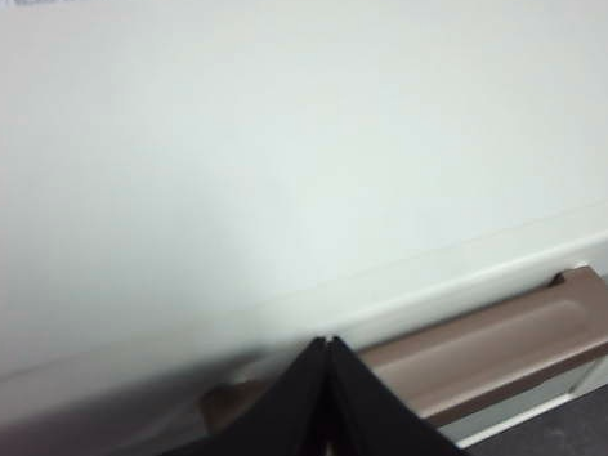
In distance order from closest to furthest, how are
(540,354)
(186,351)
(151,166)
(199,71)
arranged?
(186,351) → (540,354) → (151,166) → (199,71)

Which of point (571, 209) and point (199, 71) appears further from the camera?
point (199, 71)

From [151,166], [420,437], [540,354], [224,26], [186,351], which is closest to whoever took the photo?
[420,437]

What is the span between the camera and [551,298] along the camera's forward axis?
178 millimetres

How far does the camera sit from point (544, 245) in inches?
6.97

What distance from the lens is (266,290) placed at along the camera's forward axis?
15.7 cm

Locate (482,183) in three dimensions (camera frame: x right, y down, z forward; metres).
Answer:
(0.060, -0.015, 0.194)

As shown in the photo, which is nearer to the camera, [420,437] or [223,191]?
[420,437]

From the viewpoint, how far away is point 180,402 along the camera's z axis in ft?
0.487

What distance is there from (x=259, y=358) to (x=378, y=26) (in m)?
0.172

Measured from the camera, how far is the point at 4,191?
17.3 centimetres

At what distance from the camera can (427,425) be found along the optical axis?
89 millimetres

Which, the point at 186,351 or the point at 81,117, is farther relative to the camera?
the point at 81,117

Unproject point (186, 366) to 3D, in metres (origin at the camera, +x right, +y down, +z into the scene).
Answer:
(-0.028, 0.033, 0.141)

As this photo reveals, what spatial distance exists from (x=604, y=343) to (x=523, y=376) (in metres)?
0.031

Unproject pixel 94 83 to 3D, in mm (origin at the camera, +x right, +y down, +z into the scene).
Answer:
(-74, -51, 213)

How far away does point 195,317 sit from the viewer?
149 mm

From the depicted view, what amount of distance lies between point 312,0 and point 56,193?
154 millimetres

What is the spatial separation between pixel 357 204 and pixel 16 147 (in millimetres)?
107

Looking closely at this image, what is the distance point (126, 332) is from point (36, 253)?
1.44 inches

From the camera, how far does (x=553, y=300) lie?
0.178 metres

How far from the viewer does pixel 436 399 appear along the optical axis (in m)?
0.152

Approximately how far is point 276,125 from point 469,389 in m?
0.109
